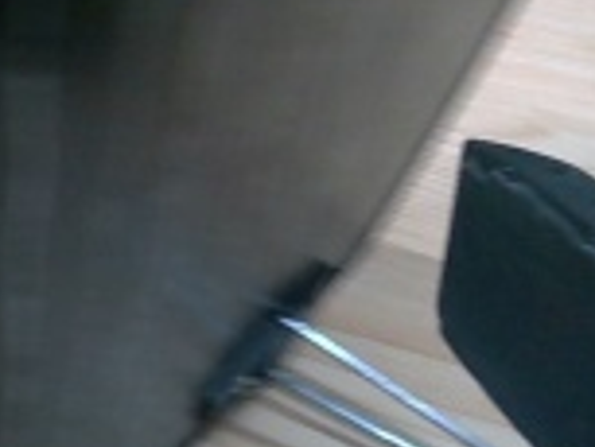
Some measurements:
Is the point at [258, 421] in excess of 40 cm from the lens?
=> No
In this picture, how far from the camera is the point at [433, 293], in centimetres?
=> 24.3 cm
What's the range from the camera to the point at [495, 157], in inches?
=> 4.0 in
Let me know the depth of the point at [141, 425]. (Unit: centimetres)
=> 15.0 cm
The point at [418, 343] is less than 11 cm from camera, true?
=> No
